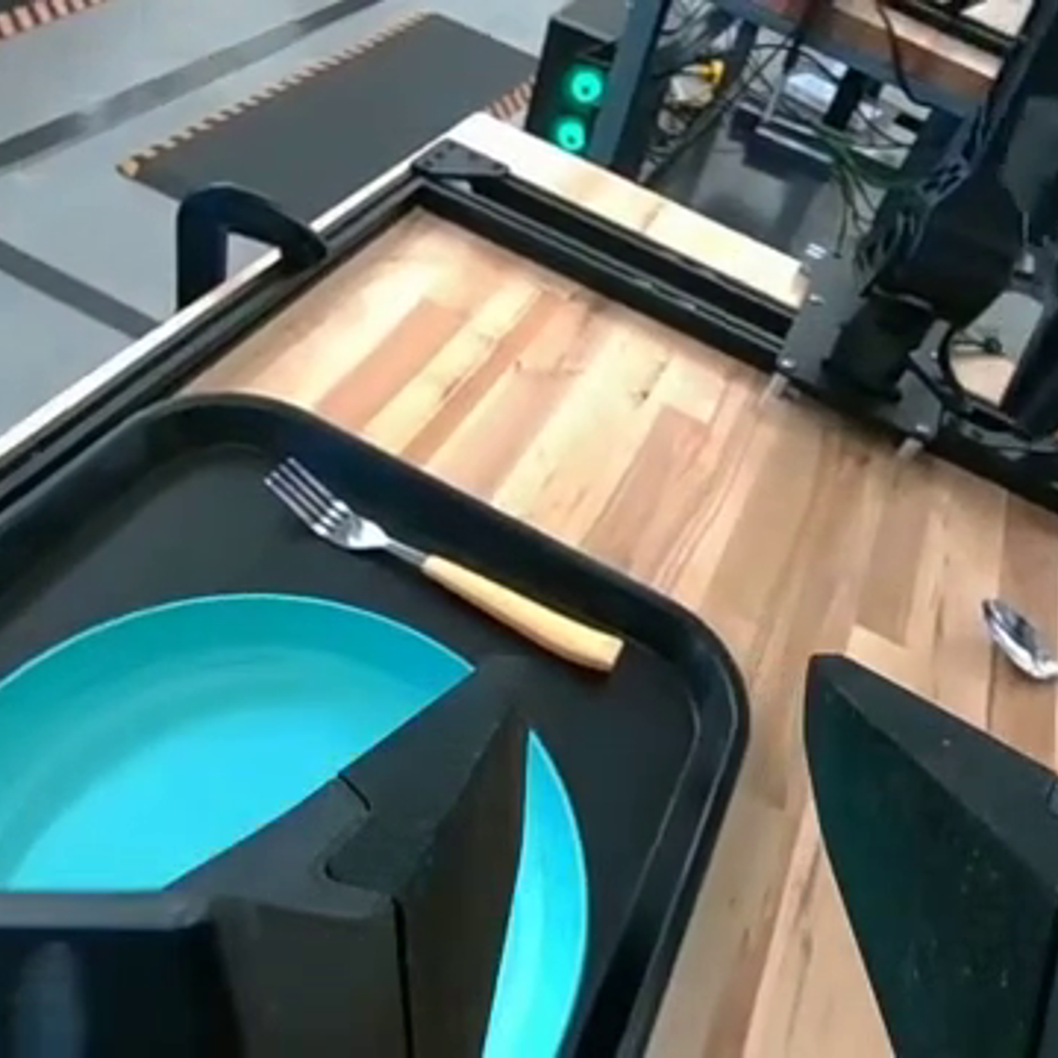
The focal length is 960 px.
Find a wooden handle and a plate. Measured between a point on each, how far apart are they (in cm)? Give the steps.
Wooden handle: at (574, 642), depth ≈ 48.7 cm
Plate: at (177, 724), depth ≈ 40.4 cm
Offset across the image ≈ 17.0 cm
Depth offset = 48.7 - 40.4 = 8.3 cm
Straight-line distance = sqrt(offset across the image^2 + depth offset^2) = sqrt(17.0^2 + 8.3^2) = 18.9 cm
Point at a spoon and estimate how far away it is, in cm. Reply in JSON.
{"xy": [1012, 633], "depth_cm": 58.5}
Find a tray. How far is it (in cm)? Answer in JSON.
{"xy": [151, 527], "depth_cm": 47.3}
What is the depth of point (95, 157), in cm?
207.9
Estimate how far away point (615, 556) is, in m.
0.555
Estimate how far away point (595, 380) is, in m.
0.658
